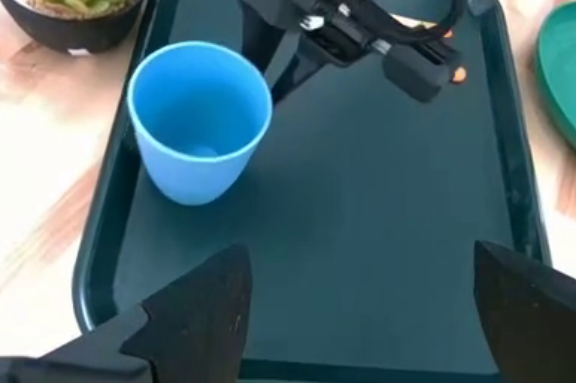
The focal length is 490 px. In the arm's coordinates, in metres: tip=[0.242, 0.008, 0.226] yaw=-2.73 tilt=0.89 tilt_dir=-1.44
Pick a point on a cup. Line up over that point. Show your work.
Cup: pixel (200, 124)
Going straight down, the gripper lands at: (214, 376)
Error right in the picture ≈ -0.031 m
Error up in the picture ≈ 0.159 m
Picture right, in the arm's axes = (cos(yaw), sin(yaw)) = (cos(-2.73), sin(-2.73)) = (-0.916, -0.400)
Picture up, in the arm's axes = (-sin(yaw), cos(yaw)) = (0.400, -0.916)
Move = error right · picture right + error up · picture up = -0.031 · (-0.916, -0.400) + 0.159 · (0.400, -0.916) = (0.092, -0.133) m
New position = tip + move = (0.242, 0.008) + (0.092, -0.133) = (0.334, -0.125) m
Length of the move = √(0.092² + (-0.133)²) = 0.162 m
Already lined up (within 0.02 m)? 0.162 ≥ 0.02, so no
